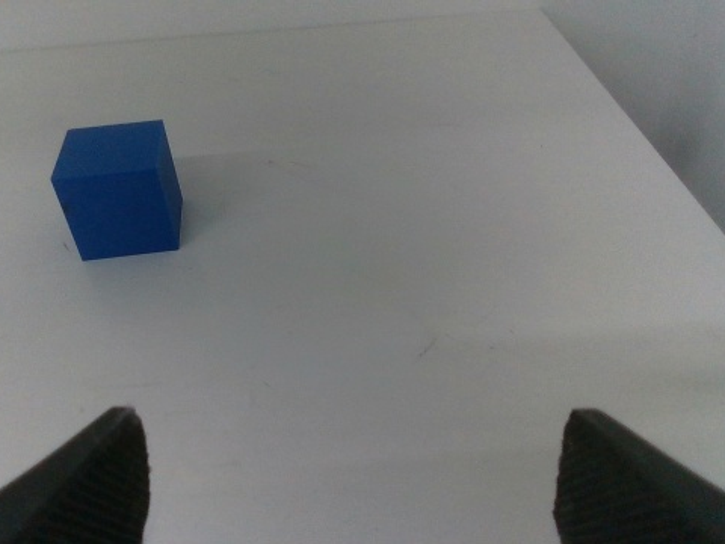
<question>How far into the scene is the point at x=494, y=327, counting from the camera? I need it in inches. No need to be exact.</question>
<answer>13 inches</answer>
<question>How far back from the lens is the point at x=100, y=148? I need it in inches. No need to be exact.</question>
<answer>14 inches</answer>
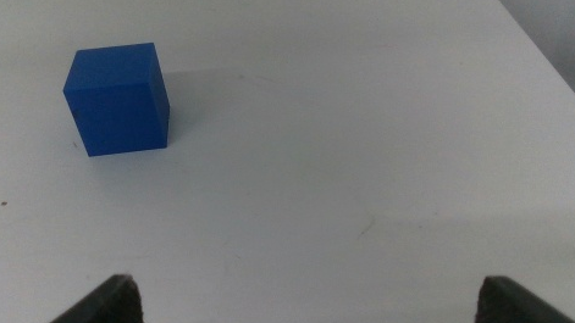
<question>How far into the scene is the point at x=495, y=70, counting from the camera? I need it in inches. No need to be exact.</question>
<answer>17 inches</answer>
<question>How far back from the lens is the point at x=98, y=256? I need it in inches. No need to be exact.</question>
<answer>12 inches</answer>
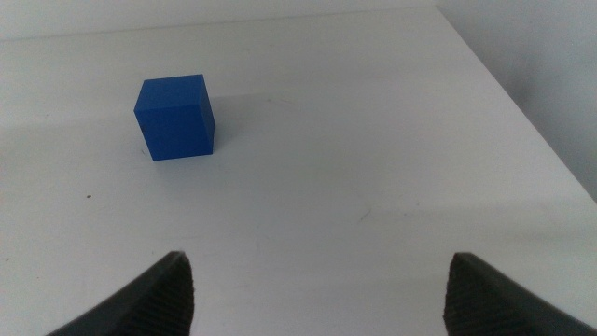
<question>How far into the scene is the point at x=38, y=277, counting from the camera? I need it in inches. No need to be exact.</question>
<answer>11 inches</answer>
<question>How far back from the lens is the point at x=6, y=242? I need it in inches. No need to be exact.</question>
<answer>12 inches</answer>
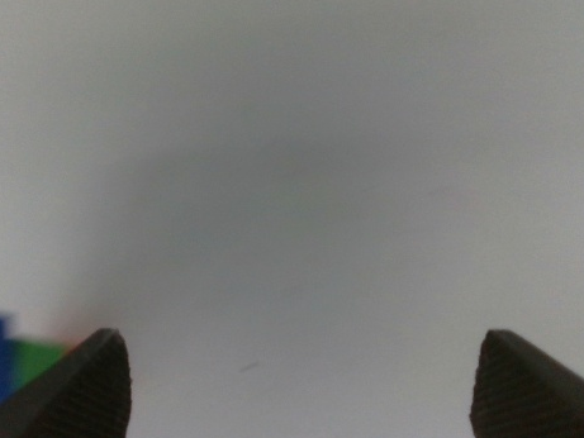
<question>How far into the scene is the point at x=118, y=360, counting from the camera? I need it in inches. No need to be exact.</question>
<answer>4 inches</answer>
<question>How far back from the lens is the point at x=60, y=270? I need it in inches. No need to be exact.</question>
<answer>19 inches</answer>
